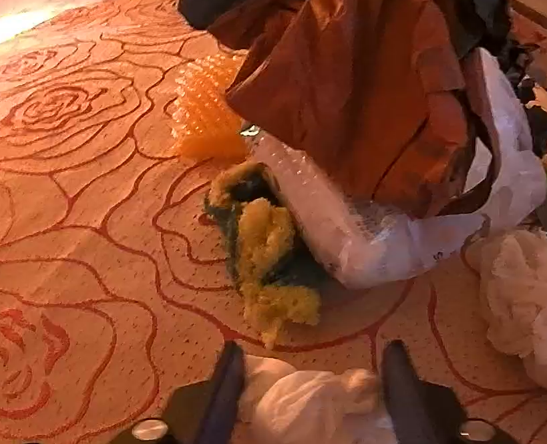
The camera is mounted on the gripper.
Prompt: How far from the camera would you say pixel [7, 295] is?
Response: 5.5 inches.

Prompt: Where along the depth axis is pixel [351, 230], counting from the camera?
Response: 4.4 inches.

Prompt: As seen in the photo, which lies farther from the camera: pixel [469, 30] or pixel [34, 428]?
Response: Pixel [34, 428].

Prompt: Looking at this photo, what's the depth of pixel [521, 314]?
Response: 4.5 inches.

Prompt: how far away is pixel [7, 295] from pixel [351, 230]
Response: 5.4 inches.

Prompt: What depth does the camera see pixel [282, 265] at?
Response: 5.1 inches.

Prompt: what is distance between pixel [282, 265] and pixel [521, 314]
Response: 3.2 inches.

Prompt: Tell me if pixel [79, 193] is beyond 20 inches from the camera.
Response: No.

